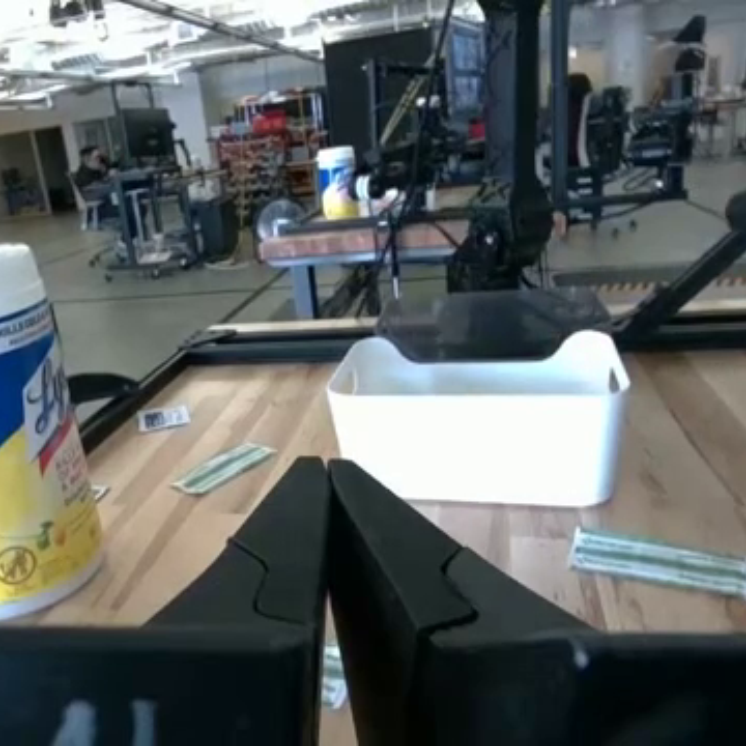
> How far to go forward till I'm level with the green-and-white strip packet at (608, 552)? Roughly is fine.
It's 23 centimetres.
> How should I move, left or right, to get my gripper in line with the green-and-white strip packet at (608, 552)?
Should be right.
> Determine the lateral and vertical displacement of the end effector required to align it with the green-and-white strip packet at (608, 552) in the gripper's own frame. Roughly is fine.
Go 18 centimetres right and 17 centimetres down.
